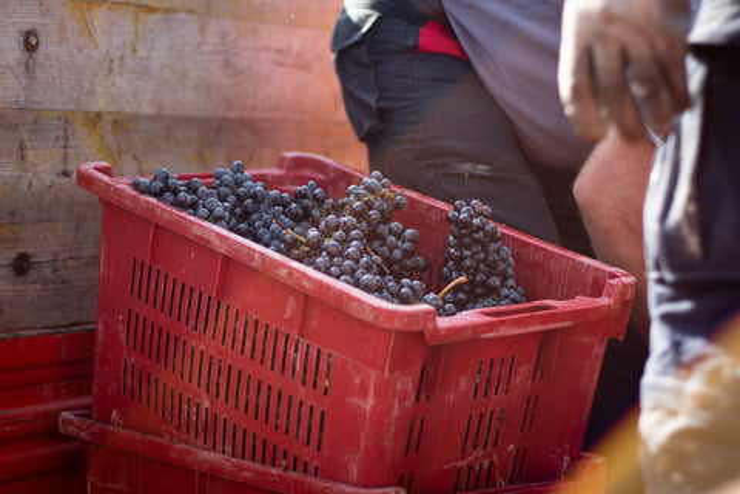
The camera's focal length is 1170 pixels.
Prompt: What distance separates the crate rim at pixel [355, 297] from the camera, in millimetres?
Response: I'd estimate 1110 mm.

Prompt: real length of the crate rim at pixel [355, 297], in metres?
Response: Around 0.580 m, longest side.

